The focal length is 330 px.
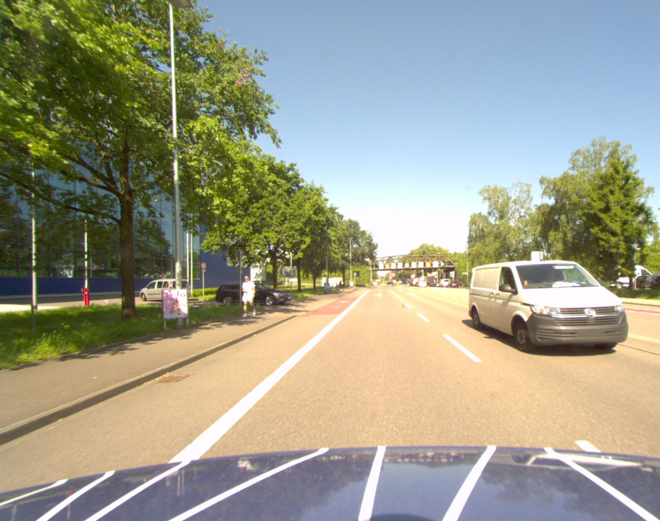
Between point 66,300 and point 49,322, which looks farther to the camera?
point 66,300

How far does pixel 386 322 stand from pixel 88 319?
1329 centimetres

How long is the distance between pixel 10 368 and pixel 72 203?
8.92 meters

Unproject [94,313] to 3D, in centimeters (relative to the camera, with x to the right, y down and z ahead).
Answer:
(-1116, 268, 1777)

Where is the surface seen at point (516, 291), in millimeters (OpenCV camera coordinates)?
(4543, 743, 7203)

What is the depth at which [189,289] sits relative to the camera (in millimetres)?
27965

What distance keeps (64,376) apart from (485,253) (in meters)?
52.7

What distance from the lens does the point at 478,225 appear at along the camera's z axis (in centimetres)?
5393

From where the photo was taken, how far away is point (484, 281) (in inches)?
339

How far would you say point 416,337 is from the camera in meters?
8.96

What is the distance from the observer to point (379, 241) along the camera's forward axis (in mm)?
72082

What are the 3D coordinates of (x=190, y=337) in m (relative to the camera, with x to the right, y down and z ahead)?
(-3.95, 2.30, 10.23)

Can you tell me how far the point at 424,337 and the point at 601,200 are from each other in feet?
90.8

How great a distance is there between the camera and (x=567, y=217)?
29.4 metres

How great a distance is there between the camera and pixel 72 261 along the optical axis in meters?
59.2

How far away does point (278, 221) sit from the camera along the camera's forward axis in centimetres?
3038

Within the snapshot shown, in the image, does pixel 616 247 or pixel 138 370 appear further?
pixel 616 247

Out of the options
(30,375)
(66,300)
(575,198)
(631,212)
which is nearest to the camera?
(30,375)

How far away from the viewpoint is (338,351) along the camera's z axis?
25.8ft

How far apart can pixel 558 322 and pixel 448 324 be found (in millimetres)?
5005

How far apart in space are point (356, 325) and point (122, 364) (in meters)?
7.19

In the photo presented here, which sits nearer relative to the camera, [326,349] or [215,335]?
[326,349]

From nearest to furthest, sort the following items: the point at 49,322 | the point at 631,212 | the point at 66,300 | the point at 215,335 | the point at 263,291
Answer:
the point at 215,335 → the point at 49,322 → the point at 263,291 → the point at 631,212 → the point at 66,300
